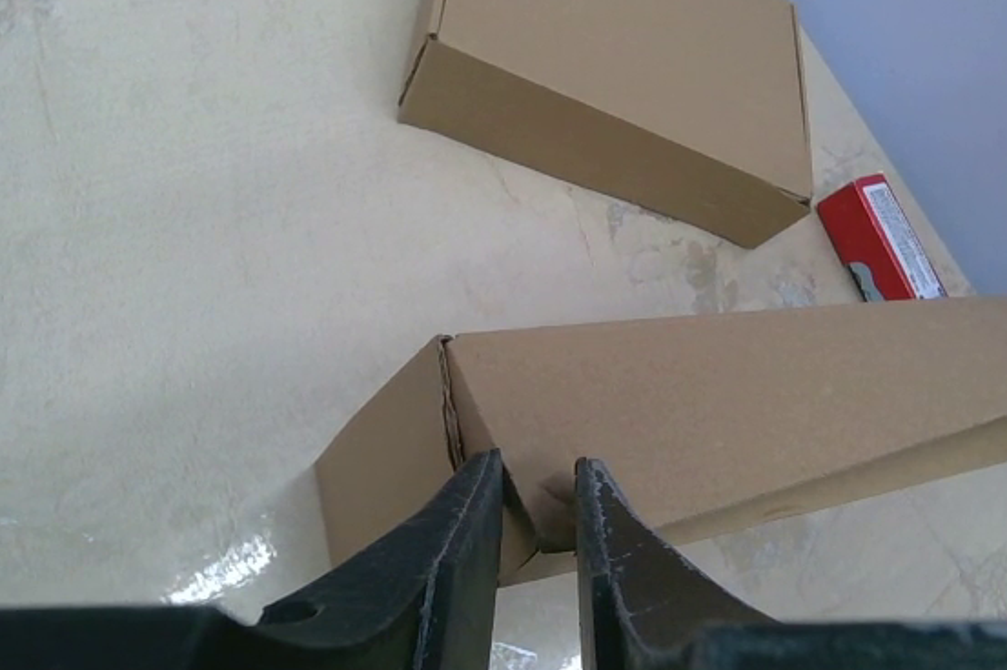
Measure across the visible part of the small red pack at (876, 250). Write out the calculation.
Real size ≈ 5.4 cm
Opposite edges: (848, 266), (914, 231)
Size in pixels = √((914 − 848)² + (266 − 231)²) = 75 px
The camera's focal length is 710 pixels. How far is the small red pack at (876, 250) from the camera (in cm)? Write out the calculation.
Distance = focal length × real size ÷ size in pixels = 710 × 5.4 ÷ 75 = 51.1 cm
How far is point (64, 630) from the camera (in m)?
0.03
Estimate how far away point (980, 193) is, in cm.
65.2
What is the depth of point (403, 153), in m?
0.40
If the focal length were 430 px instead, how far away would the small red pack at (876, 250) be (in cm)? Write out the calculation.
Distance = focal length × real size ÷ size in pixels = 430 × 5.4 ÷ 75 = 31.0 cm
